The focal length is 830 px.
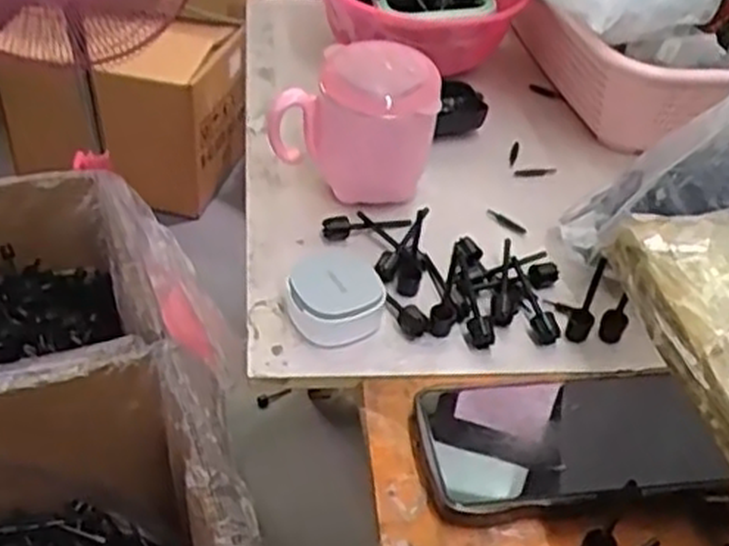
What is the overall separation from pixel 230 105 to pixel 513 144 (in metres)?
1.042

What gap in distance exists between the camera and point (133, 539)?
94.6 centimetres

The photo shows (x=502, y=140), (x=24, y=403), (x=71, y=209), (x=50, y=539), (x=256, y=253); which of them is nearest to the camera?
(x=256, y=253)

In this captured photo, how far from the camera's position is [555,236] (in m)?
0.577

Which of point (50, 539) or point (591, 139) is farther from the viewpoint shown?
point (50, 539)

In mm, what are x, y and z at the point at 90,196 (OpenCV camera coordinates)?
(-342, -96, 1026)

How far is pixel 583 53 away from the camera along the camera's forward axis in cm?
63.7

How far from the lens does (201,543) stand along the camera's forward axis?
678 millimetres

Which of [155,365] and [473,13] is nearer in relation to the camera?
[473,13]

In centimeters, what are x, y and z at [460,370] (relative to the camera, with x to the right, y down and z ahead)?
(5.5, 5.6, 48.0)

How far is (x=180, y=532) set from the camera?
0.937m

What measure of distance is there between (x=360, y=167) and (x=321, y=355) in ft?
0.470

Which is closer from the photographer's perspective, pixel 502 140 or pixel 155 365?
pixel 502 140

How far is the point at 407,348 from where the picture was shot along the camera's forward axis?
1.624ft

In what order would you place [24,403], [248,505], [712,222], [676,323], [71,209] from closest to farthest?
[676,323], [712,222], [248,505], [24,403], [71,209]

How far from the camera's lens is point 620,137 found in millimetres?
658

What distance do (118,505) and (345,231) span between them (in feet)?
1.692

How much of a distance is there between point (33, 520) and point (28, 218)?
1.283 feet

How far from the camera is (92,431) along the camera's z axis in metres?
0.834

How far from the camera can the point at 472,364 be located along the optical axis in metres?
0.485

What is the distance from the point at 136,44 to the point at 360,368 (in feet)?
2.224

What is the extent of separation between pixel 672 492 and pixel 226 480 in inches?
16.14

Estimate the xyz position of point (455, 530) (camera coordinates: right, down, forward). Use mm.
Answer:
(44, 125, 402)
